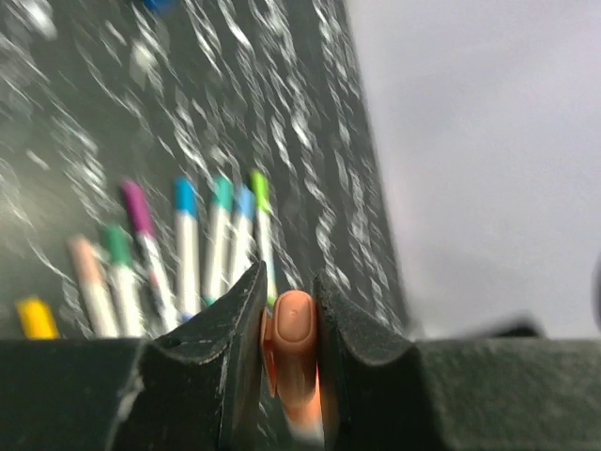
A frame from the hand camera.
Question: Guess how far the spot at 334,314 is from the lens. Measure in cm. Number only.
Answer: 9.4

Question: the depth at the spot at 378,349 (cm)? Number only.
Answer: 7.0

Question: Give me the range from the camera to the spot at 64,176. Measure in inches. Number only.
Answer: 9.8

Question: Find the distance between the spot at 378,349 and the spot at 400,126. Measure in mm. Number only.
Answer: 674

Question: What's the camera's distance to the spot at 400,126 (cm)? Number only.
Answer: 68.3

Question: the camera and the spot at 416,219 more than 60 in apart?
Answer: no

